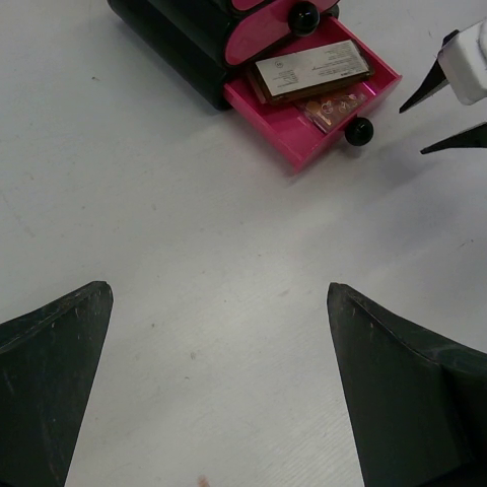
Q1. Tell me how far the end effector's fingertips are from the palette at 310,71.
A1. 355 mm

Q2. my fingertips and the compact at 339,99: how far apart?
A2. 379 mm

